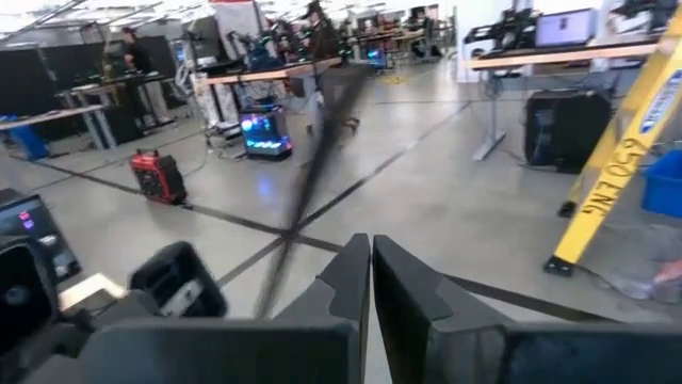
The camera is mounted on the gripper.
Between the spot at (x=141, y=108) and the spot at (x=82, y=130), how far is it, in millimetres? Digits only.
849

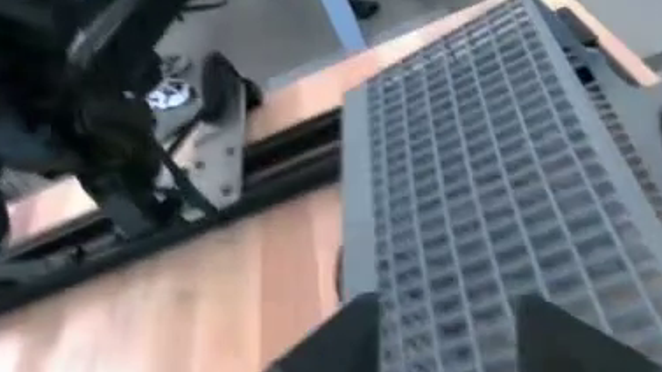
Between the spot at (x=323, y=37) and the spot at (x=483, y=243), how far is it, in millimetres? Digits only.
2272

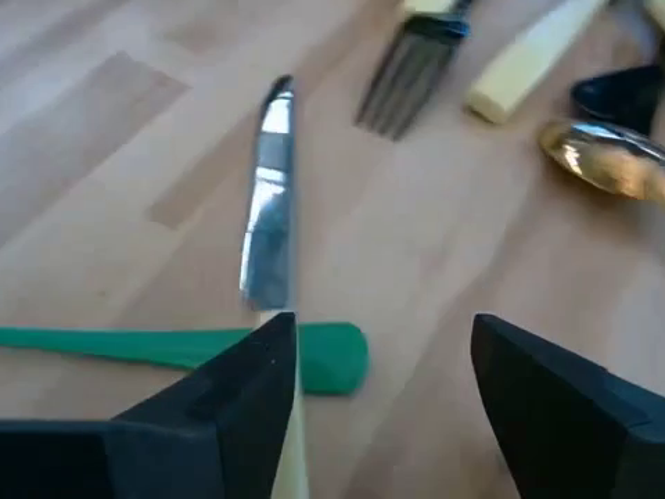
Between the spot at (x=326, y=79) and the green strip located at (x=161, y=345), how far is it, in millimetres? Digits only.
133

